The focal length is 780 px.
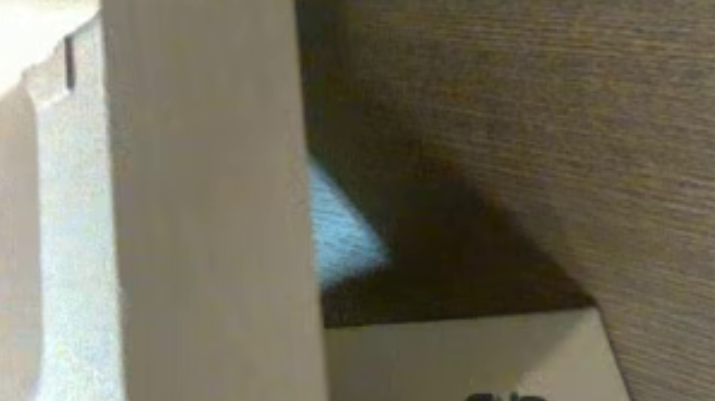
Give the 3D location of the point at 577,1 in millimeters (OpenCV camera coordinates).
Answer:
(53, -48, 179)

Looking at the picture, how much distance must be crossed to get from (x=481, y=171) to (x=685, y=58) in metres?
0.073

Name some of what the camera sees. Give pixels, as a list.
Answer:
- container (207, 150)

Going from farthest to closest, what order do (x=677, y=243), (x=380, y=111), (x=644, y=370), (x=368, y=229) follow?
(x=368, y=229) → (x=380, y=111) → (x=644, y=370) → (x=677, y=243)

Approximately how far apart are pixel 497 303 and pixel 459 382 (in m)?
0.064

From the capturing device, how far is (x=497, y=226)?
226 millimetres

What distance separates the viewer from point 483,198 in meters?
0.226

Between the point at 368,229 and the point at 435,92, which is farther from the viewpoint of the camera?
the point at 368,229

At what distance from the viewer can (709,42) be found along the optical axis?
0.159 m

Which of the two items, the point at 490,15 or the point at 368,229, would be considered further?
the point at 368,229

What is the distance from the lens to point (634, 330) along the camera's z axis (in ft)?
0.669

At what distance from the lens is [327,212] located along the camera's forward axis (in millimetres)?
281

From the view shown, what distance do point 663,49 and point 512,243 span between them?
0.078 m

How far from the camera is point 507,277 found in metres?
0.231

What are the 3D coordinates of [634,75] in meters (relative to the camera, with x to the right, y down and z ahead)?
(0.065, -0.029, 0.175)

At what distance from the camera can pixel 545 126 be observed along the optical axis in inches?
7.85

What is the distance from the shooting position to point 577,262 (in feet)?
0.687

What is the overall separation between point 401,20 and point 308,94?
0.173 feet
